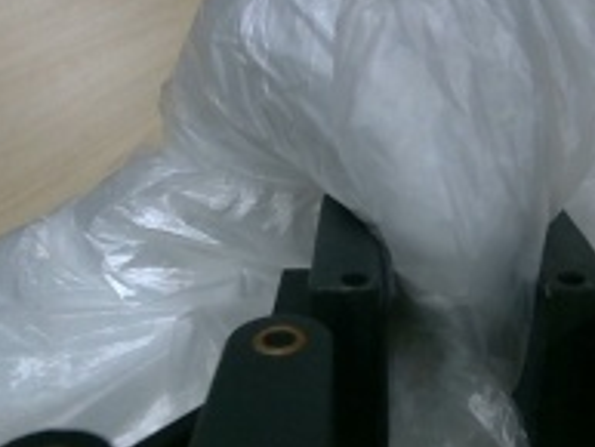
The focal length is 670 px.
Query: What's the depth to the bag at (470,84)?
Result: 8.5 cm
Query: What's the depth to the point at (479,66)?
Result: 8.6 cm
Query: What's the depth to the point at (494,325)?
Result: 8.5 cm
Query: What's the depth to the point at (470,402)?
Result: 8.7 cm
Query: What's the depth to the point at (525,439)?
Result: 8.5 cm
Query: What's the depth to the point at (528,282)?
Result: 8.4 cm
